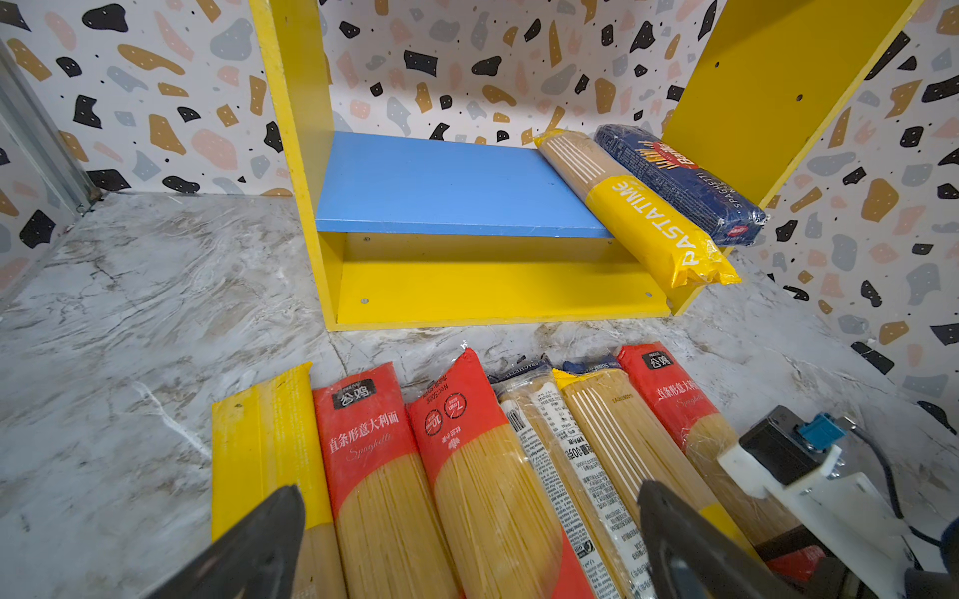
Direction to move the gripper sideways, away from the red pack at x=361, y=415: right.
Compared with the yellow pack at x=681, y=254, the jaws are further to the left in the image.
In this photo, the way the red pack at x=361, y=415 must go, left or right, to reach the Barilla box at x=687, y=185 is right.
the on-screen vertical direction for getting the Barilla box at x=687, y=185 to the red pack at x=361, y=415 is down
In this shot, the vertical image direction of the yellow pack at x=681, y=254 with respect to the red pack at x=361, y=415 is up.
